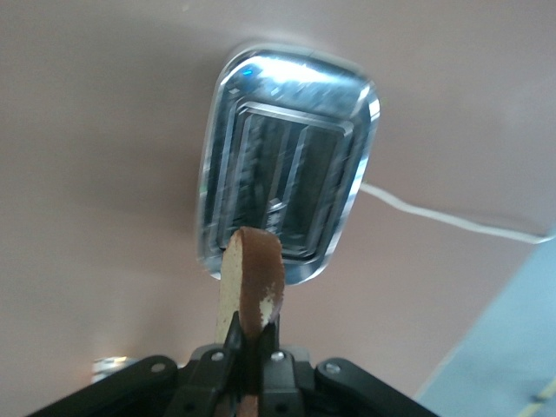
[request] I'd like to know the distance between point [142, 43] and the toaster at [285, 195]. Give it in centimetres. No need to be exact. Say it as you would aloud.
[reply] Twenty-eight centimetres
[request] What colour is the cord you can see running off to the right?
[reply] The cord is white.
[request] I need to know which is nearer the camera, point [536, 69] or point [258, 309].
[reply] Point [258, 309]
[request] Which lies at the greater depth: the toaster at [285, 195] or the bread at [251, 283]?
[reply] The toaster
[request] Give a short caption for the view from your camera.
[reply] Gripper holding bread by a toaster
[request] Find the depth of point [355, 28]. Give it in centimetres. No need to be exact. Say it as you would aloud.
[reply] Forty-four centimetres
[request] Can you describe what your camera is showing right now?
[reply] My black gripper is holding a slice of bread near a shiny metal toaster that sits on a pale brownish surface with a cord trailing off to the right.
